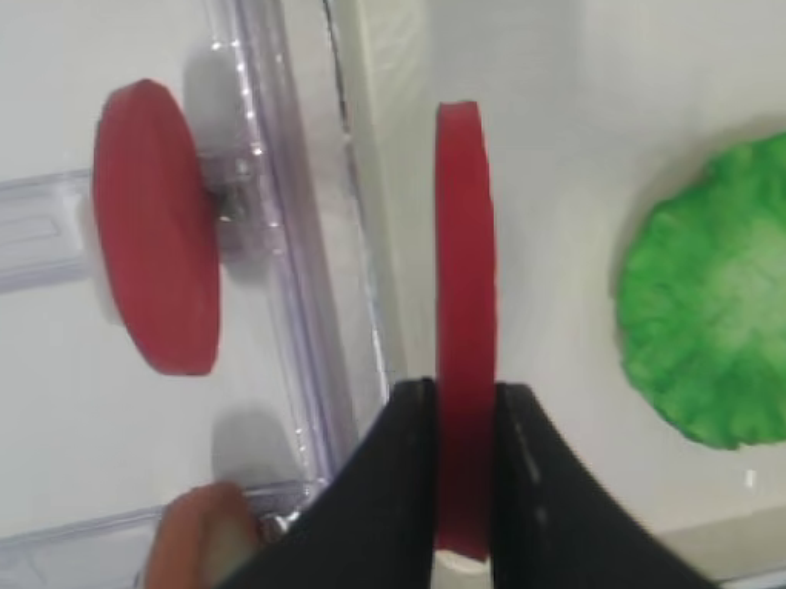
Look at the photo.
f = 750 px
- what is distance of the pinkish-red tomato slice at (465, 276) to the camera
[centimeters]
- Its depth is about 10.7 cm.
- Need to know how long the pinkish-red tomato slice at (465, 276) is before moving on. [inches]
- 2.7 in or so.
